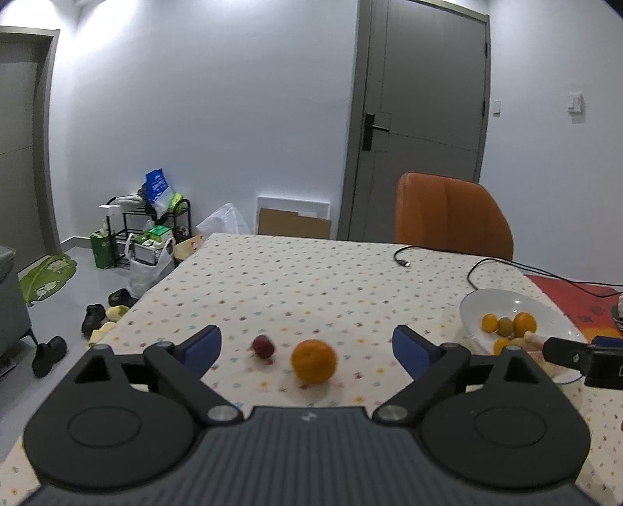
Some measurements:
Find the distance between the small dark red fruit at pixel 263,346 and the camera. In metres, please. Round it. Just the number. 0.3
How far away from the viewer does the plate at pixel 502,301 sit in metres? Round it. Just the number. 0.4
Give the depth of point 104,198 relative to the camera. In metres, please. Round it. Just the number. 1.8
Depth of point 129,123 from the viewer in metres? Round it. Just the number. 1.6
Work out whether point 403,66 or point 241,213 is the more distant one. point 241,213
